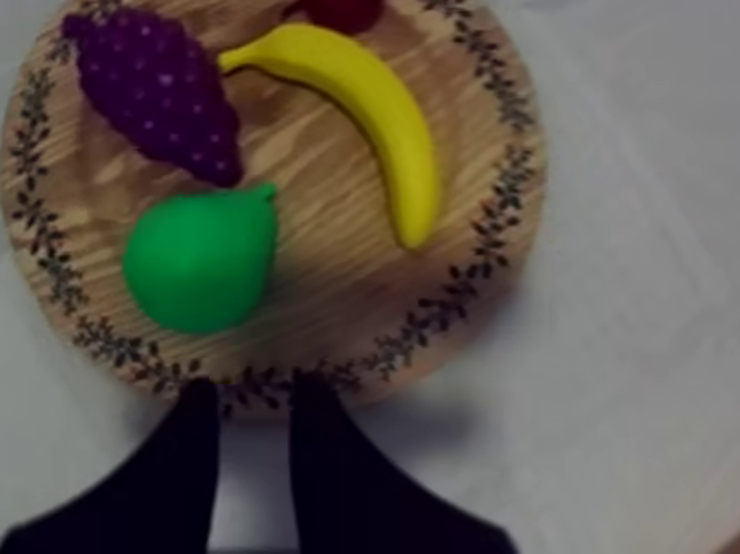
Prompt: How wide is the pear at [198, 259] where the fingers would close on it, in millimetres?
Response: 70 millimetres

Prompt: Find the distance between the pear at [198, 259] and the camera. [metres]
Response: 0.270 metres

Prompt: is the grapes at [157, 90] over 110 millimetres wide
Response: nope

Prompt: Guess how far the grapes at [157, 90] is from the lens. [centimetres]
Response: 29.7 centimetres

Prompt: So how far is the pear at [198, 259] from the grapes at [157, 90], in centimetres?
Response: 8.9 centimetres

